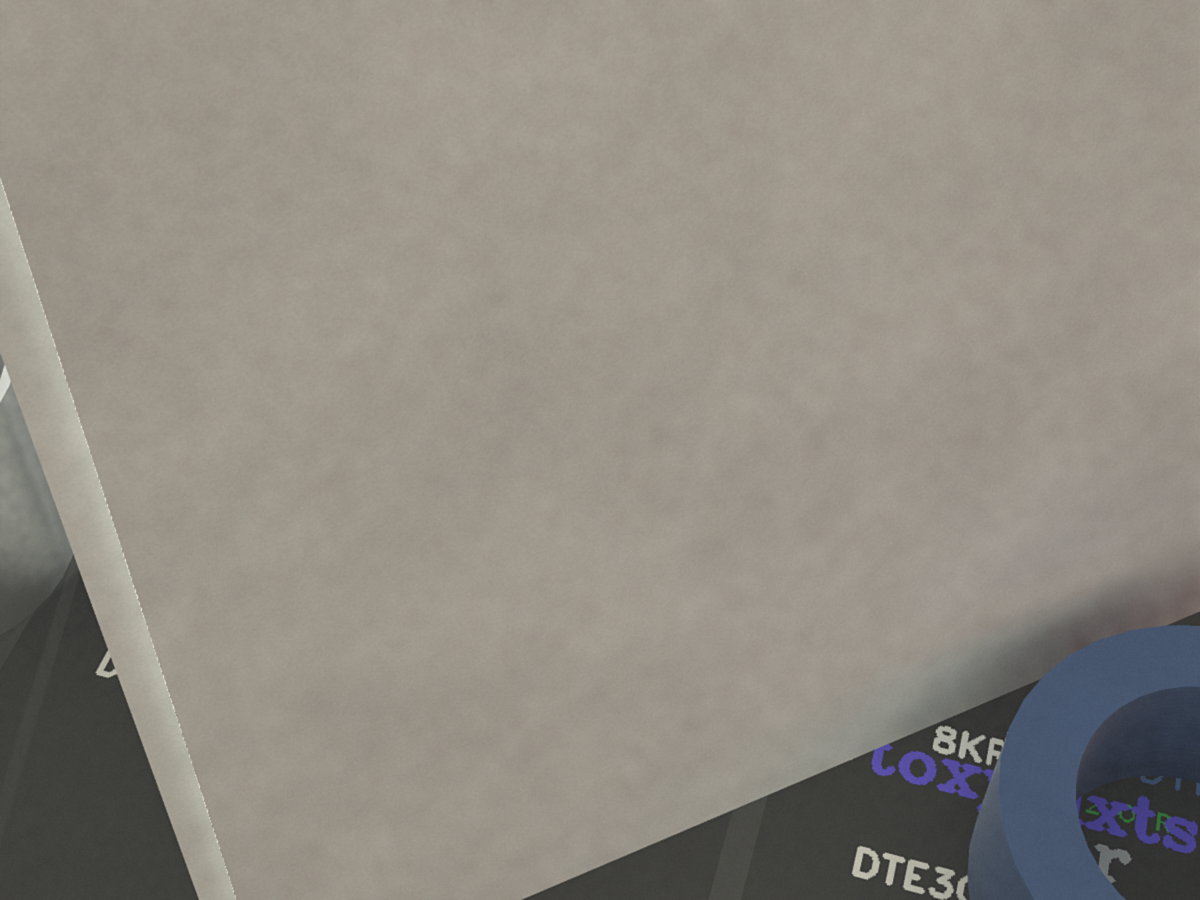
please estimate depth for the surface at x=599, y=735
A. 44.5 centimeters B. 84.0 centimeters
A
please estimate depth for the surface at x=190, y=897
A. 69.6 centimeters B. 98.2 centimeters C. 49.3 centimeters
C
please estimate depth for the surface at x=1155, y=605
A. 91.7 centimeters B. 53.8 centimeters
B
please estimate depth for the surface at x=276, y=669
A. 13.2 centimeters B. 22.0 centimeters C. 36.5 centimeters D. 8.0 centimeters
C
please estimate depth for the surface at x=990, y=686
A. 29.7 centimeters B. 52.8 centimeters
B
